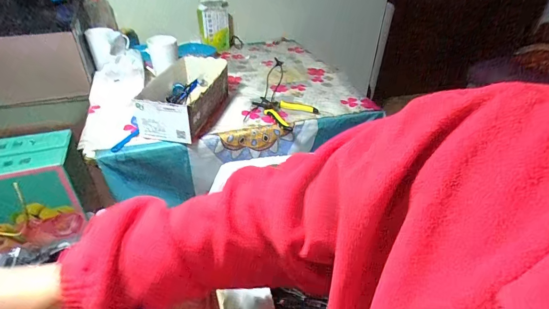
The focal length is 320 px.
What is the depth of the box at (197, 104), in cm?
76.8
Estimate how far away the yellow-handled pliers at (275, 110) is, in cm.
81.3
